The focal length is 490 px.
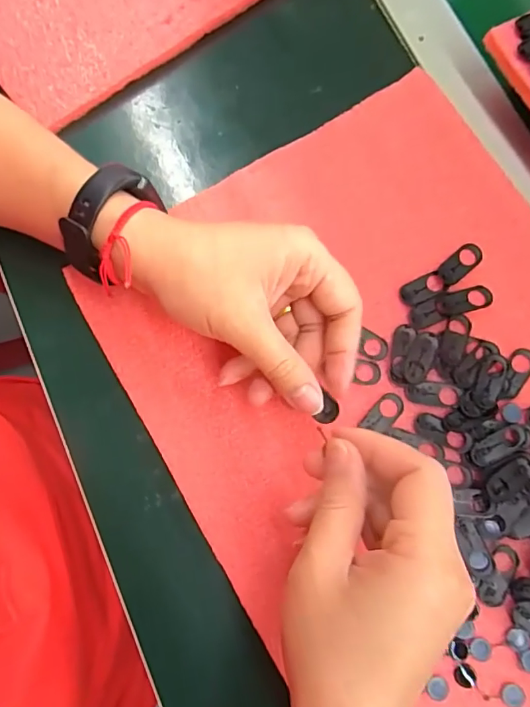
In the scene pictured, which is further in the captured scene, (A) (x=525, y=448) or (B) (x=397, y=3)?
(B) (x=397, y=3)

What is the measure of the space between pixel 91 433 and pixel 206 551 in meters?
0.092

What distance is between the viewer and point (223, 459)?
0.268 metres

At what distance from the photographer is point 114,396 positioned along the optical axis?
279mm

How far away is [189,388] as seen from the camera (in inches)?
10.86

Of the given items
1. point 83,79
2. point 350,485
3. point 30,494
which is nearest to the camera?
point 350,485

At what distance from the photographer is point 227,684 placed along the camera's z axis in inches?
9.79

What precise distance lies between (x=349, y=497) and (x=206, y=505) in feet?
0.293

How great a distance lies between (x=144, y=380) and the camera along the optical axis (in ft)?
0.902

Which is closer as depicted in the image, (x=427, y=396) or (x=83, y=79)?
(x=427, y=396)

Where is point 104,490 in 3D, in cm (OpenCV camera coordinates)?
(-9.1, 7.8, 26.4)

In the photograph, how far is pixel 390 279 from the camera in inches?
11.78

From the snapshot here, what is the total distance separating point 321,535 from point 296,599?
0.026m

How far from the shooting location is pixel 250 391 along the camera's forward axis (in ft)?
0.816

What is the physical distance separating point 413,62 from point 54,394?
0.312 metres

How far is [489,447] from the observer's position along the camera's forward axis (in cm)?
27.4

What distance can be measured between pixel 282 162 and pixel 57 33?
0.175 meters

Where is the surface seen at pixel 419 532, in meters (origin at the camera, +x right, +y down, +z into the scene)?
(0.056, 0.066, 0.182)

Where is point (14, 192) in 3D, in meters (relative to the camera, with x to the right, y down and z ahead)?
(-0.135, -0.086, 0.255)

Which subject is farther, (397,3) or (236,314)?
(397,3)

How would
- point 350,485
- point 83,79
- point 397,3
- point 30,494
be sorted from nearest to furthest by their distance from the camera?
point 350,485 < point 30,494 < point 83,79 < point 397,3

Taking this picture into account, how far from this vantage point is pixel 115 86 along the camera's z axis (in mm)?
317

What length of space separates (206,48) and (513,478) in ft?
1.085
